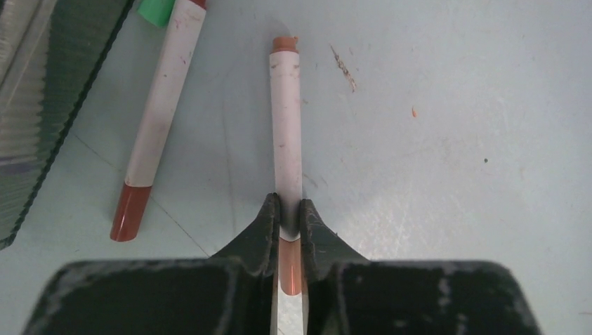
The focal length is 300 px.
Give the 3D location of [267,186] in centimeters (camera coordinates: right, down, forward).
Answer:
(-1.4, 0.9, 14.9)

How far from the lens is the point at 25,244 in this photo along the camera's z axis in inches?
6.15

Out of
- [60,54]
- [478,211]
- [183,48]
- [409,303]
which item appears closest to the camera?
[409,303]

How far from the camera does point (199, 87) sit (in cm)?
14.0

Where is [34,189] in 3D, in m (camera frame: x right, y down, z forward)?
(-0.123, 0.011, 0.141)

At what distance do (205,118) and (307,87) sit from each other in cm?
5.0

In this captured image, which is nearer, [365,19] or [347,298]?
[347,298]

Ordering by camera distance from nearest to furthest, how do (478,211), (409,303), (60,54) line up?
(409,303) < (60,54) < (478,211)

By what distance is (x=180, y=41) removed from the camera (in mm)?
128

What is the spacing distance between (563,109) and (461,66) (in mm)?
53

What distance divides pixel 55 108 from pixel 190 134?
0.054 m

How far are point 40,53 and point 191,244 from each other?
0.100 metres

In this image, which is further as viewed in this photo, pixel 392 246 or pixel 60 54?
pixel 392 246

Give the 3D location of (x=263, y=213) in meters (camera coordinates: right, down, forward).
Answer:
(-0.012, 0.018, 0.115)

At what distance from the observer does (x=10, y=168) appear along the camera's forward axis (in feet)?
0.395

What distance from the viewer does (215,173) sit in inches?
5.81

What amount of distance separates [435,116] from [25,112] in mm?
168

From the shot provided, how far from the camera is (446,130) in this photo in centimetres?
14.2

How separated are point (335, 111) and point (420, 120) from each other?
4.0cm

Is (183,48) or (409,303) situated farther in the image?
(183,48)

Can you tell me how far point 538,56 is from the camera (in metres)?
0.135

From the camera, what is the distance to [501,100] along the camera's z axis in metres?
0.139

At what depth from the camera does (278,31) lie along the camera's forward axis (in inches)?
5.28
